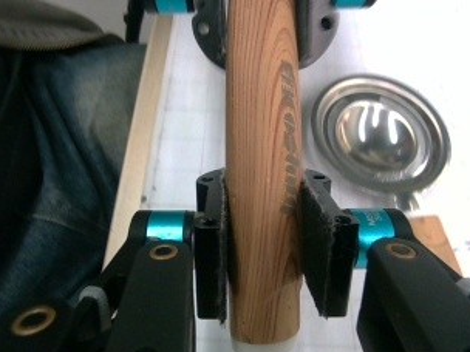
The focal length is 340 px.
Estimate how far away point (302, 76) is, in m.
0.21
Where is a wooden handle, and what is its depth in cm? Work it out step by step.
Pixel: (263, 105)
Edge pixels: (226, 172), (300, 172)
Size in pixels = 300 - 226 = 74 px
True size: about 1.9 cm
Depth = focal length * true size / size in pixels = 340 * 1.9 / 74 = 8.7 cm
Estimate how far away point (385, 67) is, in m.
0.21
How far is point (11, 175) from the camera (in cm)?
22.6
